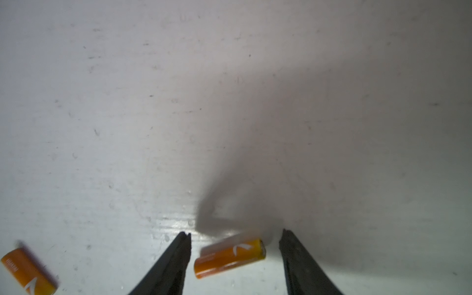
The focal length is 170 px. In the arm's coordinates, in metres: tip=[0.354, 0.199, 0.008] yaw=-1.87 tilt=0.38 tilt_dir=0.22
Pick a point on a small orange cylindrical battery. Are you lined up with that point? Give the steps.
Small orange cylindrical battery: pixel (248, 252)
Where the gripper would land: (234, 237)
Error right in the image ≈ 0.009 m
Error up in the image ≈ -0.005 m
Image right, in the arm's axes = (cos(yaw), sin(yaw)) = (cos(-1.87), sin(-1.87)) = (-0.295, -0.956)
Image up, in the arm's axes = (-sin(yaw), cos(yaw)) = (0.956, -0.295)
Move = error right × image right + error up × image up = 0.009 × (-0.295, -0.956) + (-0.005) × (0.956, -0.295) = (-0.007, -0.007) m
Target = tip + move = (0.354, 0.199) + (-0.007, -0.007) = (0.347, 0.192) m
Length of the move = √((-0.007)² + (-0.007)²) = 0.010 m
Lined up (within 0.02 m)? 0.010 < 0.02, so yes
